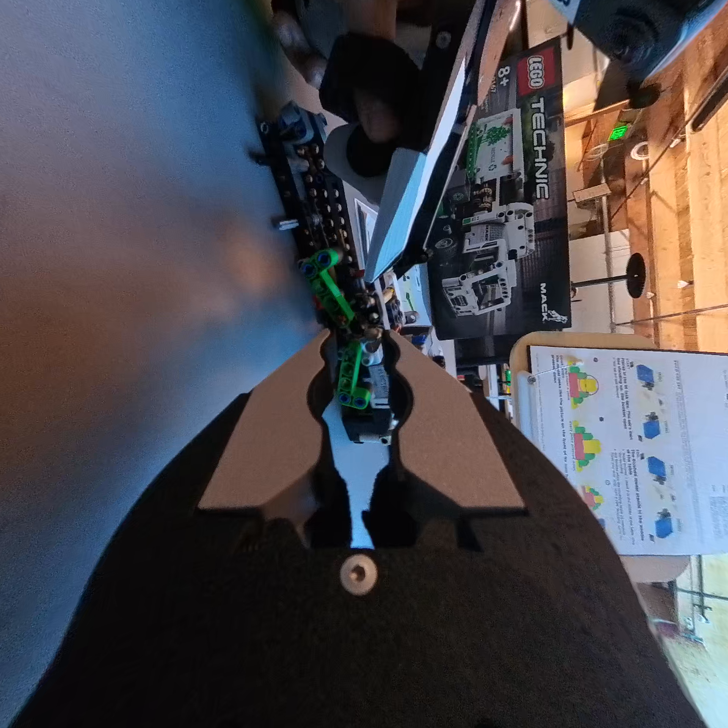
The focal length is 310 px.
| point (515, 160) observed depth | 41.2 centimetres. |
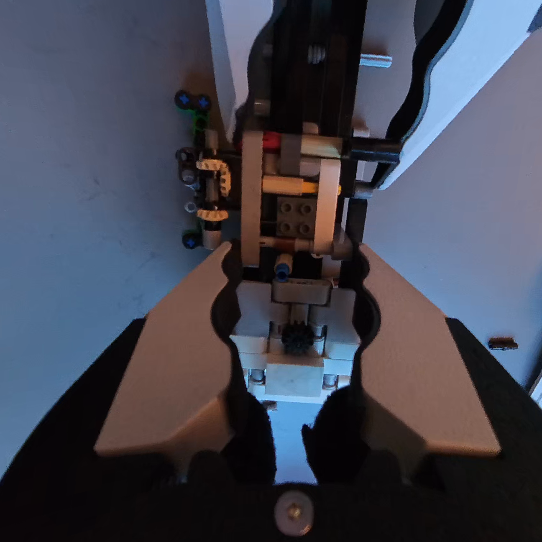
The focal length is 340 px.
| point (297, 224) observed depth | 13.9 centimetres. |
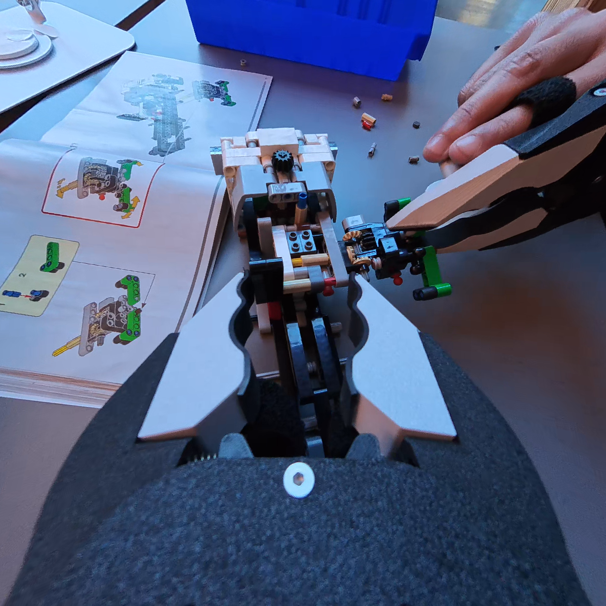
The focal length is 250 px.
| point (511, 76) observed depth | 13.4 centimetres. |
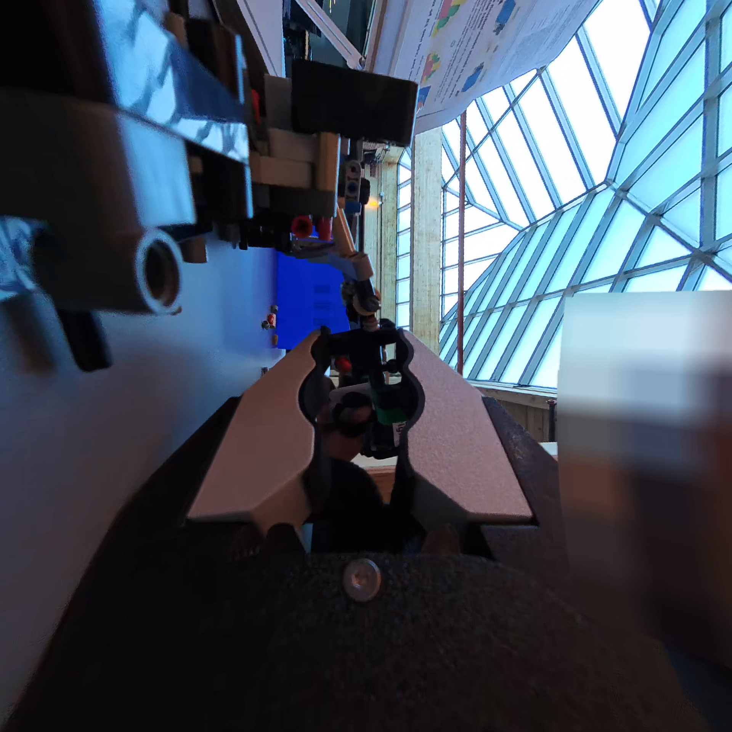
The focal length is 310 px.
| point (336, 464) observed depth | 28.9 centimetres. |
